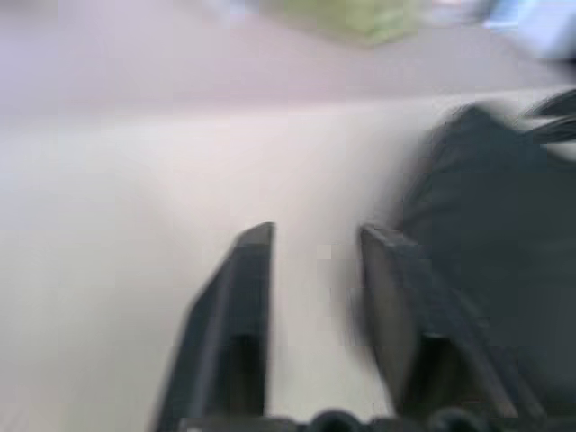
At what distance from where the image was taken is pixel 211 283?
72 millimetres

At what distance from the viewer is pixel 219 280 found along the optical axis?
7.1cm

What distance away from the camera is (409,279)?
0.07m

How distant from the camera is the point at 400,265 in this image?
7.4 cm

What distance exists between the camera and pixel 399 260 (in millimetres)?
76
